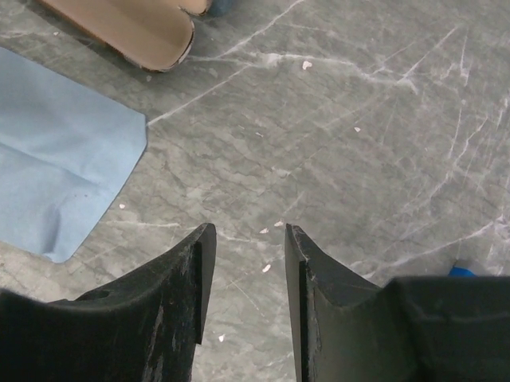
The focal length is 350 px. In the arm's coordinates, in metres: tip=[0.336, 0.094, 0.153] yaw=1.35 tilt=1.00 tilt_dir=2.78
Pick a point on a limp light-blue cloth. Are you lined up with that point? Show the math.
Limp light-blue cloth: pixel (33, 145)
Going straight down, the gripper lands at: (221, 230)
Error right in the picture ≈ -0.147 m
Error up in the picture ≈ 0.065 m
Picture right, in the arm's axes = (cos(yaw), sin(yaw)) = (cos(1.35), sin(1.35)) = (0.219, 0.976)
Picture up, in the arm's axes = (-sin(yaw), cos(yaw)) = (-0.976, 0.219)
Move = error right * picture right + error up * picture up = -0.147 * (0.219, 0.976) + 0.065 * (-0.976, 0.219) = (-0.096, -0.129) m
Target = tip + move = (0.336, 0.094) + (-0.096, -0.129) = (0.240, -0.035) m
Length of the move = sqrt((-0.096)^2 + (-0.129)^2) = 0.161 m
Lined up (within 0.02 m)? 0.161 >= 0.02, so no
